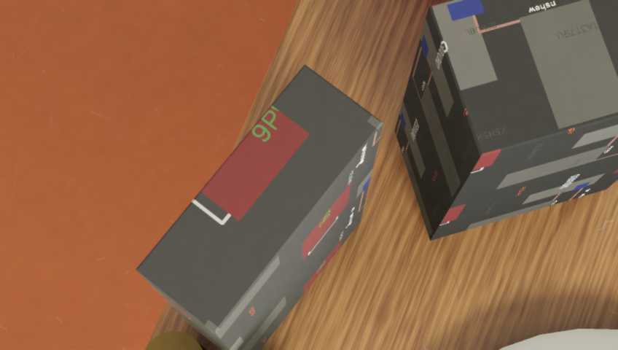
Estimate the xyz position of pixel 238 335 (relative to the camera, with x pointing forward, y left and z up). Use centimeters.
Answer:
(44.8, 2.8, -6.4)

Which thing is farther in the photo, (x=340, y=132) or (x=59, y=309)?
(x=59, y=309)

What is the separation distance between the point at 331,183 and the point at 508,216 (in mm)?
207

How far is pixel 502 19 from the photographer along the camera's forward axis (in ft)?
1.399

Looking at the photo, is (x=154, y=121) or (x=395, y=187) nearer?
(x=395, y=187)

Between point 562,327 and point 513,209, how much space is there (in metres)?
0.068

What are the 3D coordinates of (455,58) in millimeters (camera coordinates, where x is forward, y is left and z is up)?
(423, -56, 44)

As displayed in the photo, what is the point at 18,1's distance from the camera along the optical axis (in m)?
1.581

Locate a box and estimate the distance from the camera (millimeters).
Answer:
(510, 109), 418 millimeters

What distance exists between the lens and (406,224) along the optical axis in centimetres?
58.8

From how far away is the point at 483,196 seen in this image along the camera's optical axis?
0.501 meters

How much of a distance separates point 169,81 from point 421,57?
1112 mm

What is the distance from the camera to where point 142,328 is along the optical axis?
147.3 cm

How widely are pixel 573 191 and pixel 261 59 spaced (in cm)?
103.1

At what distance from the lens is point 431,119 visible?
1.598ft

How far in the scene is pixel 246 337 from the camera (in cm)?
47.9

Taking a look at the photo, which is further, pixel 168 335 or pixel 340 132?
pixel 168 335

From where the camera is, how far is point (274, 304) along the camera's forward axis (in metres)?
0.488
